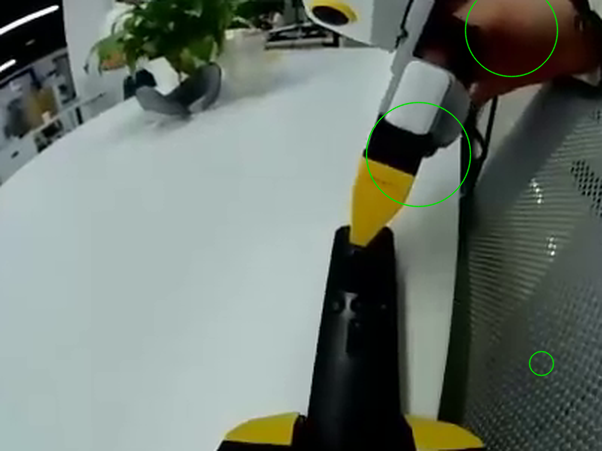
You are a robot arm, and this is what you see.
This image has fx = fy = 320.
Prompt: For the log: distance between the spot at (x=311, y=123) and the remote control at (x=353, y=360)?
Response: In the real scene, the spot at (x=311, y=123) and the remote control at (x=353, y=360) are separated by 35.2 centimeters, point to point.

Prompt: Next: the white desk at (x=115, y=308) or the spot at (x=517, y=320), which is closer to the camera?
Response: In the depth comparison of the white desk at (x=115, y=308) and the spot at (x=517, y=320), the closer one is the spot at (x=517, y=320).

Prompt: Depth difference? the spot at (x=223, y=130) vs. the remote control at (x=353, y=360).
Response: Compared with the remote control at (x=353, y=360), the spot at (x=223, y=130) is farther from the lens by 32.1 centimeters.

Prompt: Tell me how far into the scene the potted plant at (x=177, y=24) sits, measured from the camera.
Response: From the lens, the potted plant at (x=177, y=24) is about 49.6 centimeters away.

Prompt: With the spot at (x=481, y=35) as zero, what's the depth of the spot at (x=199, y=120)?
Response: From the viewpoint, the spot at (x=199, y=120) is farther than the spot at (x=481, y=35) by approximately 38.8 centimeters.

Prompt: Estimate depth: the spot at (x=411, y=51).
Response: From where the picture was taken, the spot at (x=411, y=51) is about 11.8 centimeters away.

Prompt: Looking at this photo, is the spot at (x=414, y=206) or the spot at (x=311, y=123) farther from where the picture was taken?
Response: Of the spot at (x=414, y=206) and the spot at (x=311, y=123), the more remote from the camera is the spot at (x=311, y=123).

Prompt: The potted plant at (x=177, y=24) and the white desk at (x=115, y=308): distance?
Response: Measured point to point, the potted plant at (x=177, y=24) and the white desk at (x=115, y=308) are 55.4 centimeters apart.

